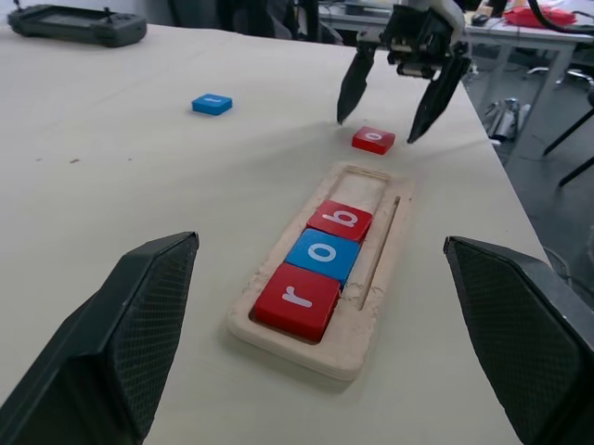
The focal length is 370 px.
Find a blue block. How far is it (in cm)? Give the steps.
Location: (320, 252)
Opposite edges: (297, 241), (352, 266)
Span in pixels = sqrt((352 - 297)^2 + (266 - 241)^2) = 60 px
True span: about 3.5 cm
Distance = focal length * true span / span in pixels = 370 * 3.5 / 60 = 21.6 cm
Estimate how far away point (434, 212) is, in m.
0.270
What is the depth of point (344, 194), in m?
0.273
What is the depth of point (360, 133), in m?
0.347
